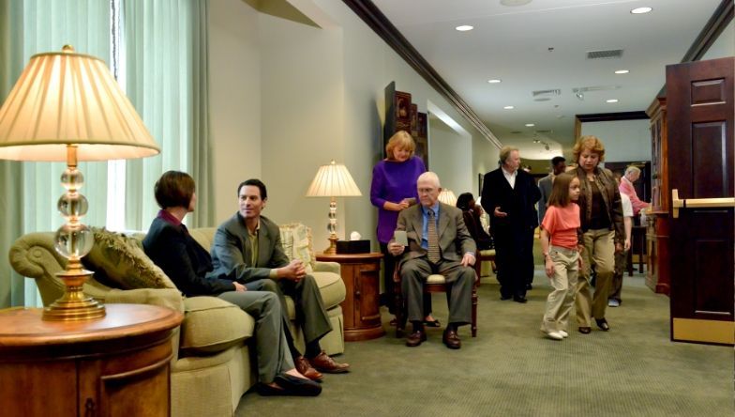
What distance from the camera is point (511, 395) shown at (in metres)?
2.82

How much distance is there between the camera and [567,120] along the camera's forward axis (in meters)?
12.6

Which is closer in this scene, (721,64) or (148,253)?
(148,253)

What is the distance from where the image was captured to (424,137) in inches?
285

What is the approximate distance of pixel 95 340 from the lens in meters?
1.49

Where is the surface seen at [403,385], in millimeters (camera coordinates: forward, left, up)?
(3008, -179, -878)

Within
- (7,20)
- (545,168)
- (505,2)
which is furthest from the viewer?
(545,168)

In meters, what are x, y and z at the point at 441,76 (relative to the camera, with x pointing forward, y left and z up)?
(8.43, -1.02, 1.83)

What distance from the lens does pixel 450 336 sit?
383cm

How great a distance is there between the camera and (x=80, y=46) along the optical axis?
283cm

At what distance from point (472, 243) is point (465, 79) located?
5.07 m

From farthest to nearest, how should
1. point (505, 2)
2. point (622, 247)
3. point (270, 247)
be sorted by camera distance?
point (505, 2), point (622, 247), point (270, 247)

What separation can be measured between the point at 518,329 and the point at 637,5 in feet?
10.5

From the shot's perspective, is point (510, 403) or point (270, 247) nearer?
point (510, 403)

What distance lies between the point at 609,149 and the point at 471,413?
10.4m

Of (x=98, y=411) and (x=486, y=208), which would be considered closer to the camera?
(x=98, y=411)

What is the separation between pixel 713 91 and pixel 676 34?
302cm

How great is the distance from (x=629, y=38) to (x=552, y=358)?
446cm

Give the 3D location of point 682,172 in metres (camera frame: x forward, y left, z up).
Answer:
(3.90, -2.03, 0.23)

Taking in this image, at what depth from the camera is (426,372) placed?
3250 mm

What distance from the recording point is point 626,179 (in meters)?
7.53

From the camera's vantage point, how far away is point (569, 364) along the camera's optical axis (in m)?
3.38

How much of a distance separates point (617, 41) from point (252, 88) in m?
4.21
